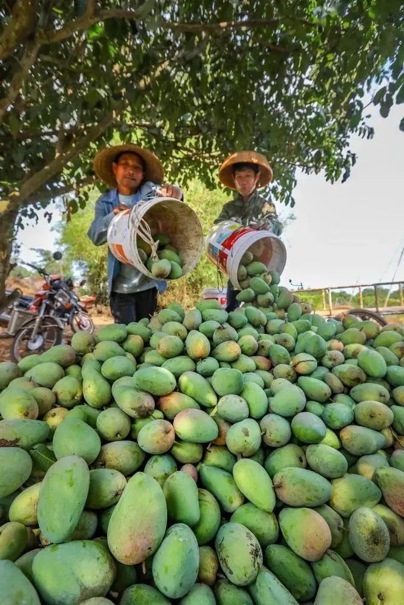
Query: distance from the plastic bucket near [157, 222] to the bucket with red label near [238, 244]? (Unit: m) Format: JSON
Result: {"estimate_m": 0.41}
Query: Please estimate how far the point at [143, 497] lies from the straw hat near [117, 149]. (Unit: m) Format: JSON
Result: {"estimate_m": 1.92}
Query: distance from camera to the bucket with red label near [238, 244]? (Unit: m) Format: JSON
Result: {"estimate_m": 1.69}
Query: What's the camera's distance to the plastic bucket near [157, 222]? (Unit: m) Format: JSON
Result: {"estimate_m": 1.82}
Query: Please determine how far apart the man wearing straw hat near [122, 195] and the point at [275, 428] are. (Unit: m) Format: JSON
Result: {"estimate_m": 1.66}
Query: Give me the depth of the man wearing straw hat near [122, 195]. (Unit: m) Format: JSON
Result: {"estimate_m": 2.26}
Query: Is the straw hat near [117, 149] out past 5 meters from the camera? Format: JSON
Result: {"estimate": false}
Query: Which is farther from the spot the photo was taken from, the point at [143, 497] or the point at [275, 428]? Format: JSON
Result: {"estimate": "point at [275, 428]"}
